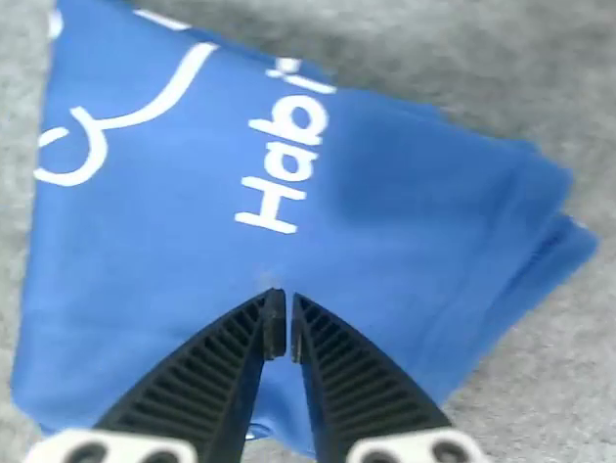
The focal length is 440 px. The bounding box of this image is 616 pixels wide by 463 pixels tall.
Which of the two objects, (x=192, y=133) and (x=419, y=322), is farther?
(x=419, y=322)

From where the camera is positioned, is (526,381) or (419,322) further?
(526,381)

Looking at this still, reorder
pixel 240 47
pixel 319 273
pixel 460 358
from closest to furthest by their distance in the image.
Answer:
pixel 240 47
pixel 319 273
pixel 460 358

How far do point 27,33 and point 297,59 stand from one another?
0.089 meters

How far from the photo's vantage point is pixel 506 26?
138 mm

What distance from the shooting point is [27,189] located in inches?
6.65

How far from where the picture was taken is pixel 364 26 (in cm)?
14.1

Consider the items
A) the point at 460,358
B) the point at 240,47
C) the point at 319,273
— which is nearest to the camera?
the point at 240,47

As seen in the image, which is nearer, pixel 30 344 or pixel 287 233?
pixel 287 233

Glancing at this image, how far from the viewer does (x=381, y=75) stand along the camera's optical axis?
5.77 inches

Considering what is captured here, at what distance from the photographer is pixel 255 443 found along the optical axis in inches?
8.82

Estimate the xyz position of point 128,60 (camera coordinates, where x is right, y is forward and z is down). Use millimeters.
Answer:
(-57, 141, -54)

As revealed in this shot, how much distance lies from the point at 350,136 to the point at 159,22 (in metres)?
0.069

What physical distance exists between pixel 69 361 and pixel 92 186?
0.083 m

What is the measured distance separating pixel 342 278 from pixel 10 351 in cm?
15.9

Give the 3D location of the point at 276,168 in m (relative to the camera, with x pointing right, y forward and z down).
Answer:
(-0.011, 0.154, -0.022)

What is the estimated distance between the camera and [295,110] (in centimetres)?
14.5

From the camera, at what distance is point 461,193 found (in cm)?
14.6

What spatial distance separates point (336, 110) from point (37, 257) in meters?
0.128

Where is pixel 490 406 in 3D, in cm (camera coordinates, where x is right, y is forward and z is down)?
(8.6, 20.7, 8.3)

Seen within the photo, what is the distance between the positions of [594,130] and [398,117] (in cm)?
7.1

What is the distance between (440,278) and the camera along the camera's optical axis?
164 mm

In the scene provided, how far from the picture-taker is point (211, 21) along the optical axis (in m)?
0.142
